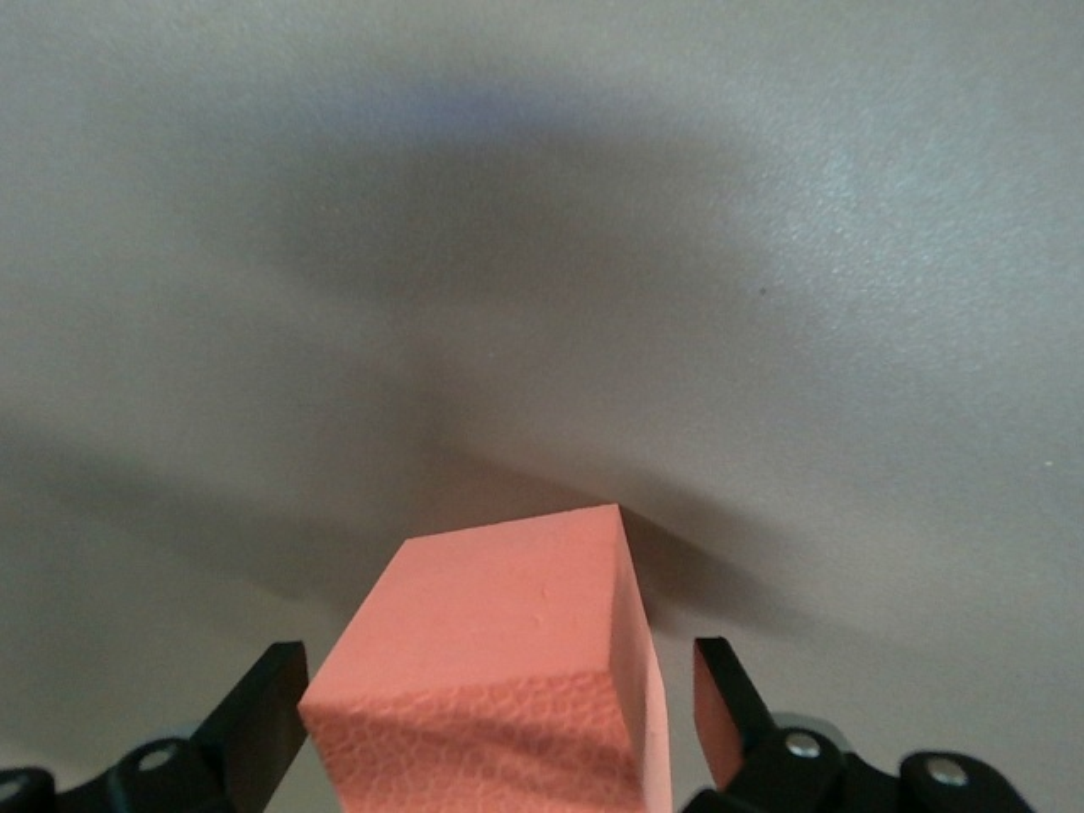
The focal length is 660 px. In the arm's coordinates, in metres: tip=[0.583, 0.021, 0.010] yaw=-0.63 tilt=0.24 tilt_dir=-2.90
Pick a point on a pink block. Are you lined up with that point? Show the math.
Pink block: at (492, 681)
Going straight down, the gripper lands at: (513, 613)
Error right in the image ~ 0.010 m (as if seen from straight overhead; perspective puts the point's pixel left of the landing spot)
Error up in the image ~ 0.031 m (as if seen from straight overhead; perspective puts the point's pixel below the landing spot)
Image right, in the arm's axes = (cos(yaw), sin(yaw)) = (cos(-0.63), sin(-0.63)) = (0.808, -0.589)
Image up, in the arm's axes = (-sin(yaw), cos(yaw)) = (0.589, 0.808)
Move = error right * image right + error up * image up = 0.010 * (0.808, -0.589) + 0.031 * (0.589, 0.808) = (0.026, 0.019) m
New position = tip + move = (0.583, 0.021) + (0.026, 0.019) = (0.609, 0.040) m
Length of the move = sqrt(0.026**2 + 0.019**2) = 0.032 m
Lined up (within 0.02 m)? 0.032 >= 0.02, so no
